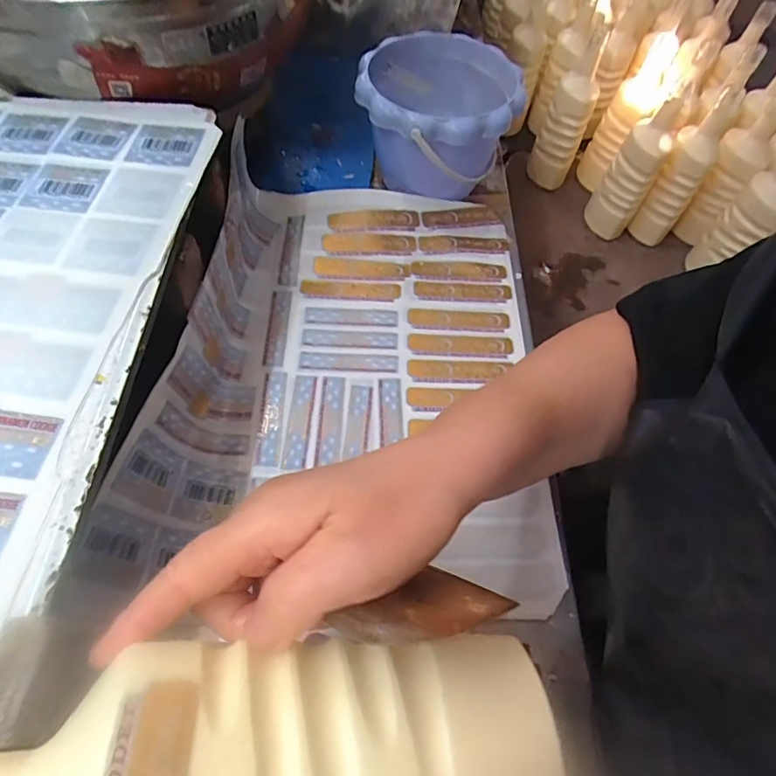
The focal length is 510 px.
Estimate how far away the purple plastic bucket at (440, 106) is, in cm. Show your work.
Edge pixels: (354, 98), (527, 98)
Actual span ≈ 17.5 cm
Apparent span = 527 − 354 = 173 px
Distance from the camera = focal length × actual span ÷ apparent span = 510 × 17.5 ÷ 173 = 51.6 cm
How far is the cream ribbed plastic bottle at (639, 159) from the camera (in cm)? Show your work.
Edge pixels: (678, 96), (595, 234)
Actual span ≈ 26.5 cm
Apparent span = √((678 − 595)² + (234 − 96)²) = 161 px
Distance from the camera = focal length × actual span ÷ apparent span = 510 × 26.5 ÷ 161 = 83.9 cm
